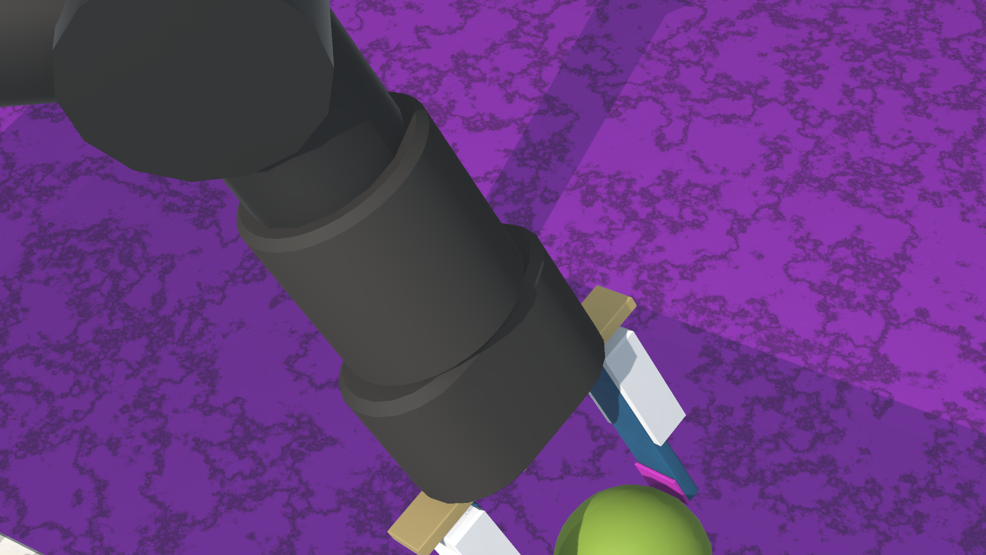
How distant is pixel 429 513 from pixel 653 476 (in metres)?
0.120

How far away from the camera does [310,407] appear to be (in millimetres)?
1794

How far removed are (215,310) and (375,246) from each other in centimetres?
150.7

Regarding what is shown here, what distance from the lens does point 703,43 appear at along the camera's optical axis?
7.295ft

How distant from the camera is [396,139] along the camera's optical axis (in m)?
0.439

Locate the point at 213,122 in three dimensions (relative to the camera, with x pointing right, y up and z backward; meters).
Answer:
(-0.077, 0.043, -0.397)

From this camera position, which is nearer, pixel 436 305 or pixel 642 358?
pixel 436 305

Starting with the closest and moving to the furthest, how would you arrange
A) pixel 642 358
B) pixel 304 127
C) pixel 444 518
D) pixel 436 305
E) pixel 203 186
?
pixel 304 127
pixel 436 305
pixel 444 518
pixel 642 358
pixel 203 186

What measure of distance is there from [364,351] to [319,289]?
3.0 centimetres

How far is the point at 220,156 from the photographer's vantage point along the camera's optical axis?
1.333 ft

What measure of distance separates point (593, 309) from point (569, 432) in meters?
1.223

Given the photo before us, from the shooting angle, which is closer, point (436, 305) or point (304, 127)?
point (304, 127)

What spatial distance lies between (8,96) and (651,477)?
0.315 metres

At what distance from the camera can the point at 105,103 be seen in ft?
1.269

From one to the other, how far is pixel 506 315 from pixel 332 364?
1.386m

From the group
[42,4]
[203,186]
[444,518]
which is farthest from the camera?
[203,186]

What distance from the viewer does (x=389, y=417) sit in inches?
18.73

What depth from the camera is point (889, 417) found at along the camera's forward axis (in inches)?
69.16

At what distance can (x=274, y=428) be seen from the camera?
1.774 meters

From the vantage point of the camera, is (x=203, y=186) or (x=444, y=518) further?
(x=203, y=186)

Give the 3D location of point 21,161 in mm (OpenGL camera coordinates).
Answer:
(-690, 170, -2099)

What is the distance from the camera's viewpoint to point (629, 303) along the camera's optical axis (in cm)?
54.4

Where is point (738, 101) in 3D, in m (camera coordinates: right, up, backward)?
(0.365, 0.263, -2.135)
